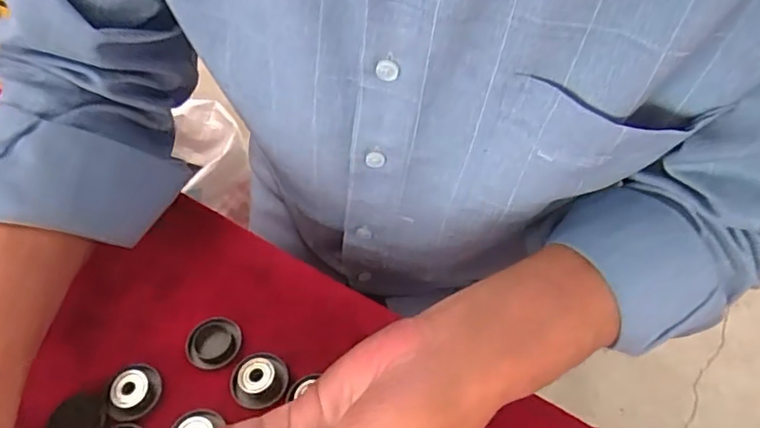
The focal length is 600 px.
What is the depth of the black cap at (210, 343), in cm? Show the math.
Edge pixels: (185, 344), (242, 344)
Physical span ≈ 3.5 cm
Span in the image = 242 − 185 = 57 px
Depth = focal length × physical span ÷ span in the image = 600 × 3.5 ÷ 57 = 36.8 cm
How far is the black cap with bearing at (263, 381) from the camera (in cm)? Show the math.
Edge pixels: (229, 381), (289, 381)
Physical span ≈ 3.5 cm
Span in the image = 289 − 229 = 60 px
Depth = focal length × physical span ÷ span in the image = 600 × 3.5 ÷ 60 = 35.0 cm
